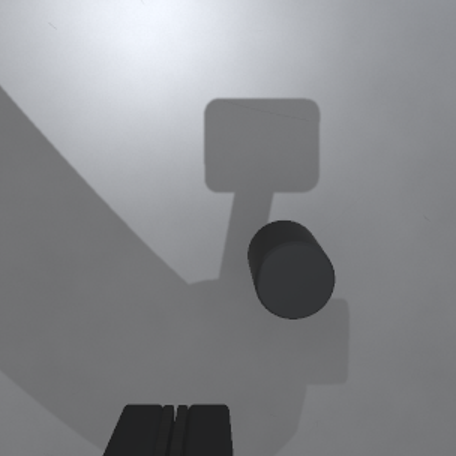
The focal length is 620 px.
For alignment with the cylinder, is a left correction of the hand required? (yes/no)

No

How far laterally do the gripper fingers have to travel to be aligned with the spot at pixel <164, 176>?

2.0 centimetres to the left

What is the projected distance from the fingertips to the cylinder along the approach direction?

Roughly 10.2 centimetres

How far should the end effector advance along its axis to be level with the spot at pixel <164, 176>?

Roughly 13.7 centimetres

As viewed from the wrist camera, by how much is the spot at pixel <164, 176> above or below the gripper's line?

2.4 centimetres up

